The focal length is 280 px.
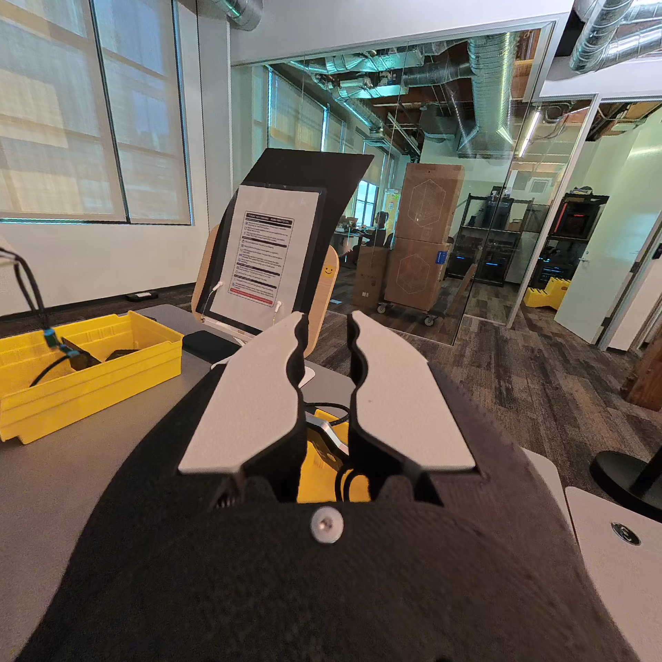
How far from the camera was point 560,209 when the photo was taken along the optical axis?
185.80 inches

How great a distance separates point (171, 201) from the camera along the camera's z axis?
124.99 inches

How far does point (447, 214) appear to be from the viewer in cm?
276.2

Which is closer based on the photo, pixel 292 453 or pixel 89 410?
pixel 292 453

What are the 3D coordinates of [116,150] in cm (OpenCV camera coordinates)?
(-200.7, -169.1, 259.7)

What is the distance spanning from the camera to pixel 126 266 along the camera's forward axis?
9.446 feet

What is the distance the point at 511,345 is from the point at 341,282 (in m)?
2.73

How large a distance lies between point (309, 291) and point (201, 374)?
1.156 feet

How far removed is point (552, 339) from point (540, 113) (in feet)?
9.38

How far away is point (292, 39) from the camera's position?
2.57m

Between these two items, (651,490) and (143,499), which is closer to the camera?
(143,499)

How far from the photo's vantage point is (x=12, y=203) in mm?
2122

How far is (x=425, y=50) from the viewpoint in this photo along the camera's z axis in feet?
9.17

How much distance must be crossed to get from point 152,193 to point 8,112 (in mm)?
1069

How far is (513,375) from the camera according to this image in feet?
7.82

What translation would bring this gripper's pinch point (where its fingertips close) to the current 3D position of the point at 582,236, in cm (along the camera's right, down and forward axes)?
(420.1, -157.6, 449.9)

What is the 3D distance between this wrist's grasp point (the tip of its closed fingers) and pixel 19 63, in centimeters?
344.9

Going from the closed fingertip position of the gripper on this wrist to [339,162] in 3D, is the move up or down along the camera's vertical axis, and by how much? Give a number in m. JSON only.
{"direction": "up", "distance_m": 0.346}

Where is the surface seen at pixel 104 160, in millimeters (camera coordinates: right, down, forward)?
(-2068, -1557, 2541)

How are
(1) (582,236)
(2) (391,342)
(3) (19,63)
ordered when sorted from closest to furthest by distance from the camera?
(2) (391,342)
(3) (19,63)
(1) (582,236)

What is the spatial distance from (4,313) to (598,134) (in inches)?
318.84

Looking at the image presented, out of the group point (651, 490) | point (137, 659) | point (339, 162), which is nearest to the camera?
point (137, 659)

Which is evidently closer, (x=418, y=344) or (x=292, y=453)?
(x=292, y=453)

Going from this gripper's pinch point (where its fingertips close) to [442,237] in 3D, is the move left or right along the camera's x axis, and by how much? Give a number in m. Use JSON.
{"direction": "right", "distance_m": 1.145}

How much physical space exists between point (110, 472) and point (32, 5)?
3440 millimetres

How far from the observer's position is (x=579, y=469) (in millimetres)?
1486

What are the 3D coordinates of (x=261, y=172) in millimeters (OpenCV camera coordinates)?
(-159, -364, 640)
